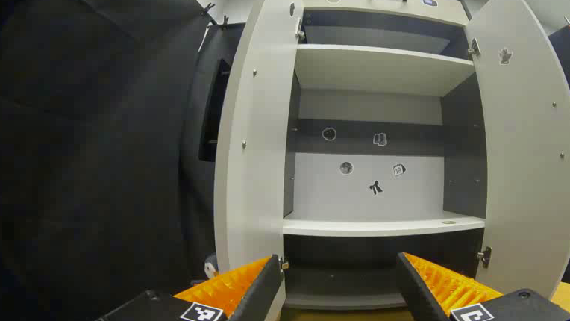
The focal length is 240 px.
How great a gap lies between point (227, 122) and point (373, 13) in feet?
1.756

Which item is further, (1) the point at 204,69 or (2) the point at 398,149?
(1) the point at 204,69

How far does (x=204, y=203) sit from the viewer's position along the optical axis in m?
0.938

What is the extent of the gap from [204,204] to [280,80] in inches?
28.16

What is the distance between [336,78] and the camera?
64.0 centimetres

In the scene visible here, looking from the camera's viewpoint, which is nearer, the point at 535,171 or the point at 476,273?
the point at 535,171

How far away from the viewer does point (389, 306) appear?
0.386m

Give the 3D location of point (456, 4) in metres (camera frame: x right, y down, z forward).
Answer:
(0.468, -0.544, 0.424)

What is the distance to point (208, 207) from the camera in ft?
3.070

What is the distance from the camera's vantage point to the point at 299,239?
684 millimetres

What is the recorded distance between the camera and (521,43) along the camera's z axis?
0.741 feet

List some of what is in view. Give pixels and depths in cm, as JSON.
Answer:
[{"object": "back panel", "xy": [367, 177], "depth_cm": 68.4}]

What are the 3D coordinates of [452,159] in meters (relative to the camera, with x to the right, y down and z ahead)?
(0.495, 0.000, 0.585)

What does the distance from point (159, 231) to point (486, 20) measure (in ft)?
4.158

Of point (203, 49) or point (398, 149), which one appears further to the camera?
point (203, 49)

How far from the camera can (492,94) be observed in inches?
14.22

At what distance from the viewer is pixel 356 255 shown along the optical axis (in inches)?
25.53

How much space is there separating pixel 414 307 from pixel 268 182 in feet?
1.029
